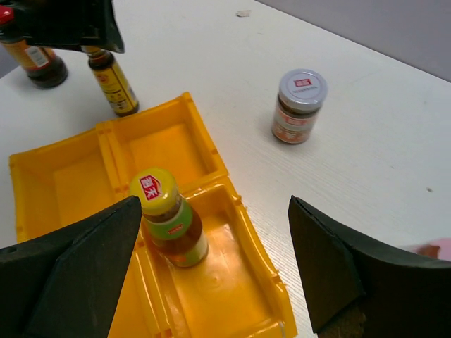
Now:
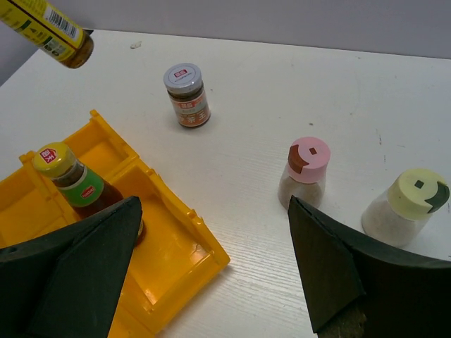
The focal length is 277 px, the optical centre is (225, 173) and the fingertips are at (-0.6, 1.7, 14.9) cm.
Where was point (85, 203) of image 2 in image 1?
[168, 237]
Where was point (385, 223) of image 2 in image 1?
out of view
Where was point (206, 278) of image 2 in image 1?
out of view
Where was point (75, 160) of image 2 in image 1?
[177, 196]
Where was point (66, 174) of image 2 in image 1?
[162, 212]
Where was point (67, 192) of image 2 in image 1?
[155, 226]
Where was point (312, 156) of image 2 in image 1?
out of view
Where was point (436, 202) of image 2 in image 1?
out of view
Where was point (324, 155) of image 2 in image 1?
out of view
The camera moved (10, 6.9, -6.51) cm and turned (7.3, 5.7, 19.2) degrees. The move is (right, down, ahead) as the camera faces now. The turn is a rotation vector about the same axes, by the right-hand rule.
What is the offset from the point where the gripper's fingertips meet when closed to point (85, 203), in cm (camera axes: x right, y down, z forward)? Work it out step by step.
Match in image 1: (168, 237)
Lens distortion: small
With the camera's turn undone = (168, 237) rotated by (-7.3, -5.7, -19.2) degrees = (168, 298)
Disparity in y = 298 - 203 = 95 px
Pixels from centre = 298 - 173 = 125 px
Depth = (focal length * move down - pixels from centre * move ahead) / disparity = (277 * 6.9 - 125 * (-6.51)) / 95 = (1911.3 - (-813.75)) / 95 = 2725.05 / 95 = 28.7 cm
Right of the camera = (x - centre x) * depth / focal length = (85 - 225) * 28.7 / 277 = -14.5 cm
Down from the camera = (y - centre y) * depth / focal length = (203 - 173) * 28.7 / 277 = 3.1 cm
From the fingertips = (right, down, depth) - fingertips = (-14.5, 3.1, 28.7) - (-0.6, 1.7, 14.9) = (-13.9, 1.4, 13.8) cm
Would closing now pinch that exact spot? no
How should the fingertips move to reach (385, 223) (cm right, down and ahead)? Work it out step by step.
Match in image 1: out of view, so can't triangulate
Depth ≈ 32.4 cm
Right of the camera ≈ 18.9 cm
Down from the camera ≈ 6.0 cm
From the fingertips = (right, down, depth) - fingertips = (18.9, 6.0, 32.4) - (-0.6, 1.7, 14.9) = (19.5, 4.3, 17.5) cm
Would closing now pinch that exact spot? no
